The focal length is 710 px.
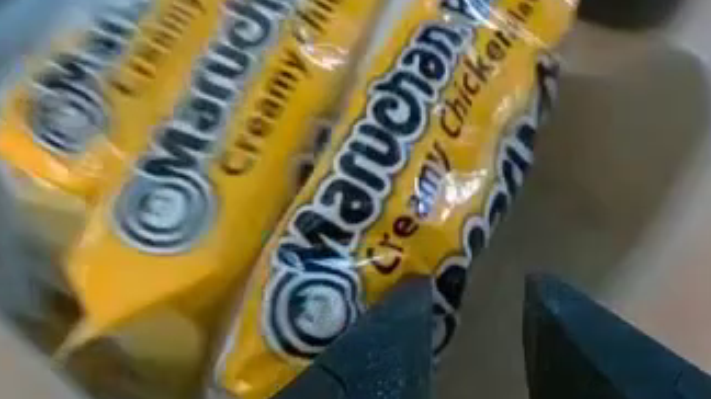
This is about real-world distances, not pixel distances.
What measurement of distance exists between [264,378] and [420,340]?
0.04 metres

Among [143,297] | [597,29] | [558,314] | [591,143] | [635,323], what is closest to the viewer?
[558,314]

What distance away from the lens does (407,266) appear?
4.54 inches

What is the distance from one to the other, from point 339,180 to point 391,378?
50 millimetres

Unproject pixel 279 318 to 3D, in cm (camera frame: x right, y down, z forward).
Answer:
(-1.2, 1.9, 11.3)

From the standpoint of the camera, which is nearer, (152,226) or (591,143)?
(152,226)

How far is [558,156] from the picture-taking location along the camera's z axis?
0.789 ft

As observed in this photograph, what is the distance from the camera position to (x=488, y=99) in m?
0.13

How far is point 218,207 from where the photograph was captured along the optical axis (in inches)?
4.81

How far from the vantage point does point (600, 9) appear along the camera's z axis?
27.1 centimetres

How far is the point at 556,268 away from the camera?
21.7 centimetres

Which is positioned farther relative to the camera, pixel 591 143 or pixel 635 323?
pixel 591 143

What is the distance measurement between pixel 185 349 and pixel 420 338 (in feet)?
0.19

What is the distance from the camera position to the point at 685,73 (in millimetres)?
258

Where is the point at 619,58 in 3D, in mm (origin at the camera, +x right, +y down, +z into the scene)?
(102, -54, 265)

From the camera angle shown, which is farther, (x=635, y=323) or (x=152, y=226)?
(x=635, y=323)

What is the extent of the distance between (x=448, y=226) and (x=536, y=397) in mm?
33

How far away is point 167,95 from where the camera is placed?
13.0cm

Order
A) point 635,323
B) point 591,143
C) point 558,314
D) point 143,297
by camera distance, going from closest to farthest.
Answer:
1. point 558,314
2. point 143,297
3. point 635,323
4. point 591,143

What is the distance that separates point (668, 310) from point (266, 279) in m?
0.14

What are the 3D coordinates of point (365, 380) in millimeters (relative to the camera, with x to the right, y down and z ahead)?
(1, 18, 71)

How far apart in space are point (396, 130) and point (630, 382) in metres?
0.06

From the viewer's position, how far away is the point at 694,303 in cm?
20.7
